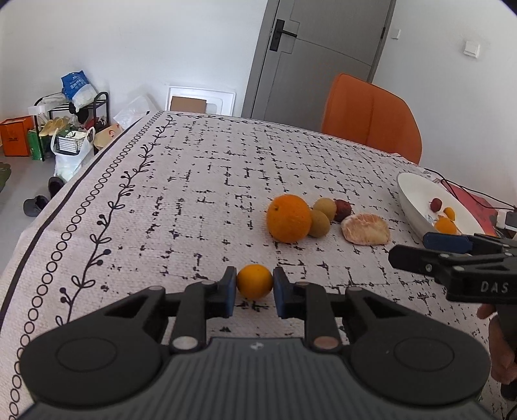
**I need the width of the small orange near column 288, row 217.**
4.0 centimetres

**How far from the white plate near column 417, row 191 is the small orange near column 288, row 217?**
29.7 centimetres

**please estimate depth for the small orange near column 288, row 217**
19.9 centimetres

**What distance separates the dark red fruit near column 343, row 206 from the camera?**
25.5 centimetres

